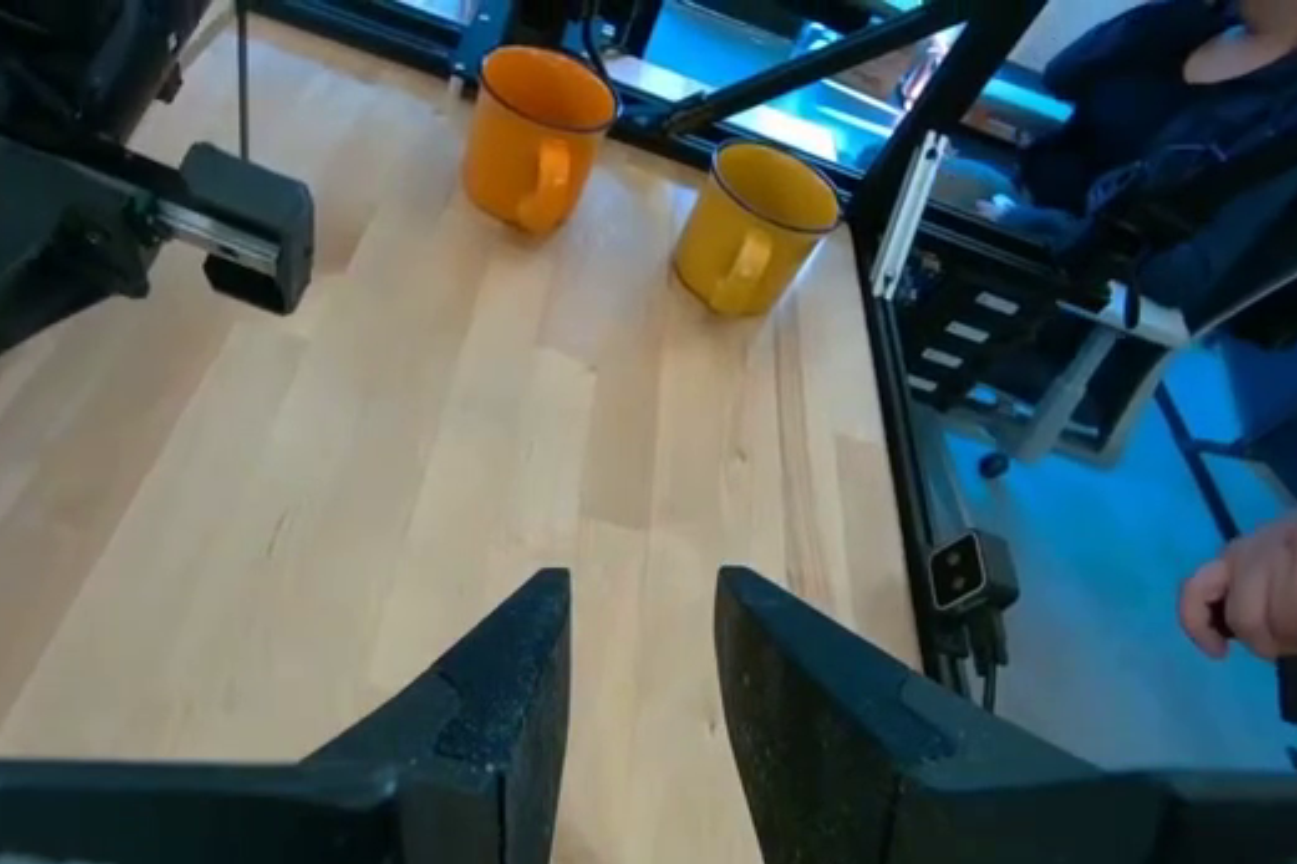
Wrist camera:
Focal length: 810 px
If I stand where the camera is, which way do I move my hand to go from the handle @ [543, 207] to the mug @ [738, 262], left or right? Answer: right
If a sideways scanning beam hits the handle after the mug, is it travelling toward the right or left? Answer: left
